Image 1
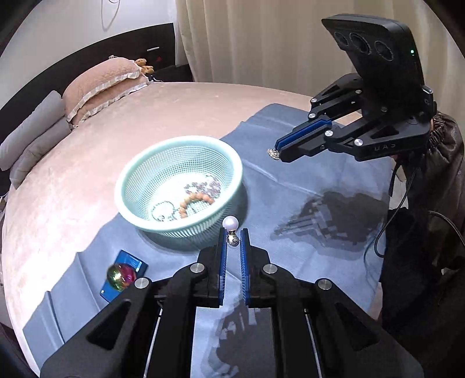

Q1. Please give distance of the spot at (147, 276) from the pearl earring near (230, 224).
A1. It's about 18.4 centimeters.

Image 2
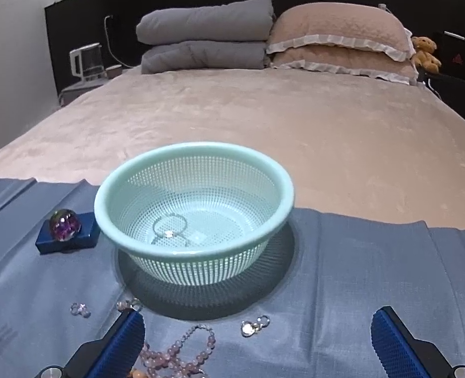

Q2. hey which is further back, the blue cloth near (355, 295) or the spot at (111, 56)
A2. That's the spot at (111, 56).

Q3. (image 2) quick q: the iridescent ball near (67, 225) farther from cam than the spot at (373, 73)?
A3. No

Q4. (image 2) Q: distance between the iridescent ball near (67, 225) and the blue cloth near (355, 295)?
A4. Straight line: 33.6 centimeters.

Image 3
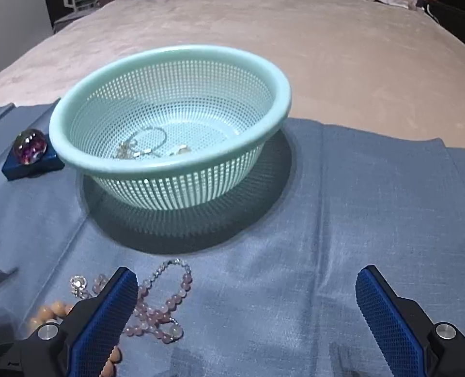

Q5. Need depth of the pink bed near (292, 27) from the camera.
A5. That's 58.4 centimeters.

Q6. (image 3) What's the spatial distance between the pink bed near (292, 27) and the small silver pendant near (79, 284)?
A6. Best guess: 62.8 centimeters.

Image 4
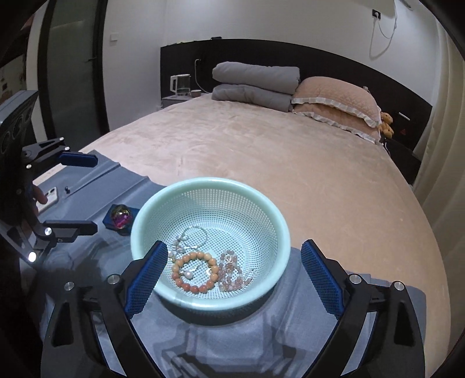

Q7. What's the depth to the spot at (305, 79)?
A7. I'd say 107.1 centimeters.

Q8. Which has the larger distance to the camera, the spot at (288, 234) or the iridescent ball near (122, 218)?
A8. The iridescent ball near (122, 218) is the farther one.

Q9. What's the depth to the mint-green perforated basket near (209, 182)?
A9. Close to 29.1 centimeters.

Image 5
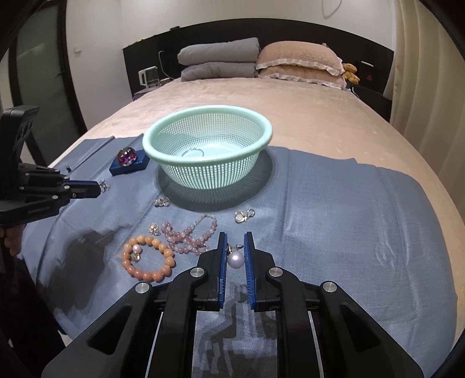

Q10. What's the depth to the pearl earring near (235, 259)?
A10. I'd estimate 11.3 centimeters.

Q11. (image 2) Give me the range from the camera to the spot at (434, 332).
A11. It's about 22.0 centimeters away.

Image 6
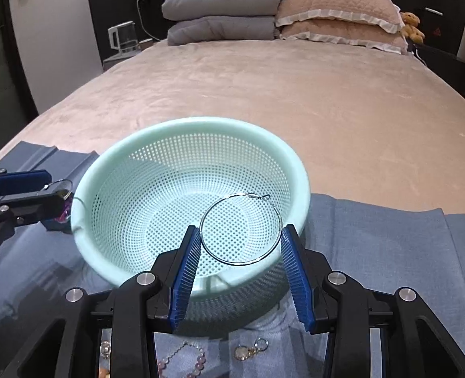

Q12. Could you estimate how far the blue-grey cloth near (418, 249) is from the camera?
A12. The camera is 19.4 centimeters from the blue-grey cloth near (418, 249).

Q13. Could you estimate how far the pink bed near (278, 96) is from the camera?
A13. The depth is 48.1 centimeters.

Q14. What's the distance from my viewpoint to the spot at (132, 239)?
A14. The camera is 24.3 centimeters from the spot at (132, 239).

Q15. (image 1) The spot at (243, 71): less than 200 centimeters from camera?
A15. Yes

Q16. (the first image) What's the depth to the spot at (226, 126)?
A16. I'd estimate 47.4 centimeters.

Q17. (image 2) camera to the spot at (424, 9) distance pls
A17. Roughly 123.0 centimeters.

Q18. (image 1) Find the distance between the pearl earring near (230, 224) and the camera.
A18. I'd say 12.3 centimeters.

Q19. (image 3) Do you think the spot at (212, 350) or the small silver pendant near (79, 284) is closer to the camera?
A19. The spot at (212, 350) is in front.

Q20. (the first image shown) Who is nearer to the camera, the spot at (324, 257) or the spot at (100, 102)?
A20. The spot at (324, 257).

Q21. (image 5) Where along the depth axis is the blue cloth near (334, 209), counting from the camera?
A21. Maybe 22.5 centimeters.

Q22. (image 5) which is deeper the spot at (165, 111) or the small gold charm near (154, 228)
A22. The farther one is the spot at (165, 111).

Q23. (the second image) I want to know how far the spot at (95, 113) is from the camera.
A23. Approximately 87.5 centimeters.

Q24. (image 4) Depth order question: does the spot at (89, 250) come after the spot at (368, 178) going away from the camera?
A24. No

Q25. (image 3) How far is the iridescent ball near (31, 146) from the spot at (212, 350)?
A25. Just about 27.0 centimeters.

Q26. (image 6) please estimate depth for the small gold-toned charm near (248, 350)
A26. I'd estimate 16.5 centimeters.

